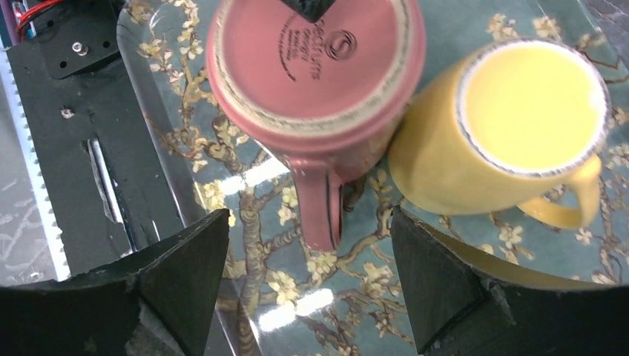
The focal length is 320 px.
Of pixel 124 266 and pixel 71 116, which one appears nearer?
pixel 124 266

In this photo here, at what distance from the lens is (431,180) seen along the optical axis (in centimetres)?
16.0

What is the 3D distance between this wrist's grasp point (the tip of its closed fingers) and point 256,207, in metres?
0.093

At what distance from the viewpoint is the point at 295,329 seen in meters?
0.221

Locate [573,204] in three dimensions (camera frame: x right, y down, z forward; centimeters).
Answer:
(17.3, 1.7, 21.0)

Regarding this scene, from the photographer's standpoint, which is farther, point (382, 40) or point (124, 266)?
point (382, 40)

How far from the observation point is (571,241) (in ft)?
0.680

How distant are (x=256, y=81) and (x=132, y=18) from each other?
0.206m

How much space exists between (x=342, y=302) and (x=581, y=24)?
9.77 inches

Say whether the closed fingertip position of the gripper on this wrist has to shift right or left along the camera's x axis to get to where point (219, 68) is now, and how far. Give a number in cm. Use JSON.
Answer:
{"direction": "left", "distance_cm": 3.4}

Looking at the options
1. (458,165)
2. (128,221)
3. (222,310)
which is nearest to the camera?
(458,165)

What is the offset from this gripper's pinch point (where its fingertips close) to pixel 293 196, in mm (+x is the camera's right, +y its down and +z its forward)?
(-12, -4, 81)

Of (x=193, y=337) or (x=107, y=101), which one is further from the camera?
(x=107, y=101)

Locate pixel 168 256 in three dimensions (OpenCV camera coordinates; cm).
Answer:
(-4.0, 2.2, 8.8)

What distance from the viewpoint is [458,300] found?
80 millimetres

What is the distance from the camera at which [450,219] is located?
0.217 meters

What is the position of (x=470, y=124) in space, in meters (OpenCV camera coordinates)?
(0.060, -0.021, 0.121)

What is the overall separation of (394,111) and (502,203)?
0.070 metres

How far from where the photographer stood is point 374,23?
0.388ft

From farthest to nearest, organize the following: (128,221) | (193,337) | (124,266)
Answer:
(128,221) → (193,337) → (124,266)

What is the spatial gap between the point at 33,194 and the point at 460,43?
0.351 meters

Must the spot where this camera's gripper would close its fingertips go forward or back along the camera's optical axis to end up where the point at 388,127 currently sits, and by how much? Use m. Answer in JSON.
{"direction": "back", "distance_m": 0.024}

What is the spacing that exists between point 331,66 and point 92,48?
24.2cm

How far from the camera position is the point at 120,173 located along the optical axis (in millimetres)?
251

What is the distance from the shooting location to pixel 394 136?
0.613ft

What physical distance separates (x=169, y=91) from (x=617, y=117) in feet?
1.055

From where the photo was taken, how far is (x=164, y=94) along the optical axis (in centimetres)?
25.4
